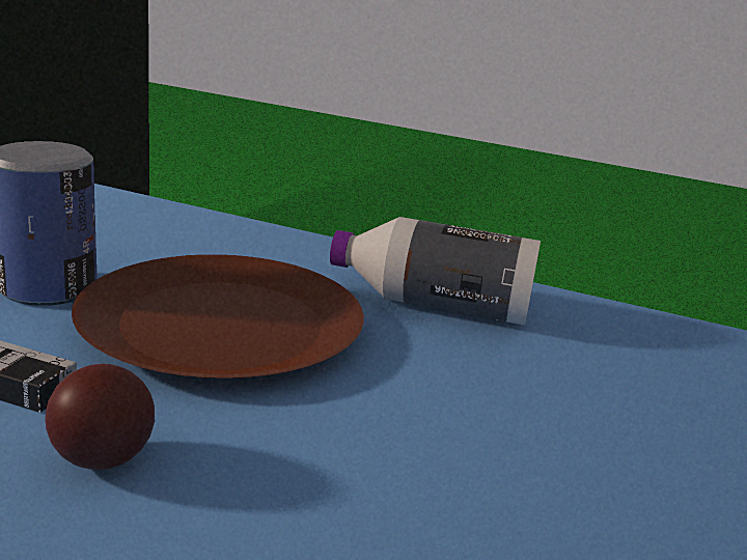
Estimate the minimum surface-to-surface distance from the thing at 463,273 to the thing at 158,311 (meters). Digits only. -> 0.012
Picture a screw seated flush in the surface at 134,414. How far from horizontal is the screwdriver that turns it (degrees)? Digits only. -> 25
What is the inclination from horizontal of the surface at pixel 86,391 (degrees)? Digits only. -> 33
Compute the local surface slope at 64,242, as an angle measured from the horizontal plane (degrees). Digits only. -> 90
